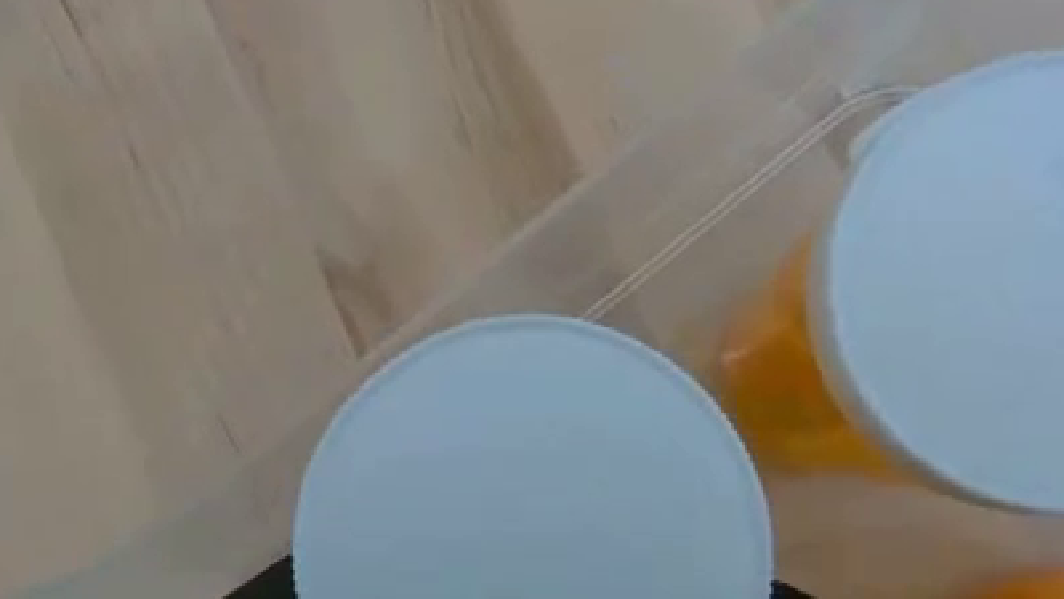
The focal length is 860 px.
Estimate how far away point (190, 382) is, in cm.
16.5
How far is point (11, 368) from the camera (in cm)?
17.0
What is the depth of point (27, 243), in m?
0.171
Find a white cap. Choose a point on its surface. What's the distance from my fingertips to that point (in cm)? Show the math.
Where the fingertips would meet: at (518, 575), depth: about 10.9 cm
White cap: at (530, 539), depth: about 8.1 cm
Forward = object depth - fingertip depth = 8.1 - 10.9 = -2.8 cm
Right of the fingertips: about -0.2 cm
Down from the fingertips: about -0.8 cm
Total distance = sqrt(forward^2 + right^2 + down^2) = sqrt((-2.8)^2 + (-0.2)^2 + (-0.8)^2) = 2.9 cm
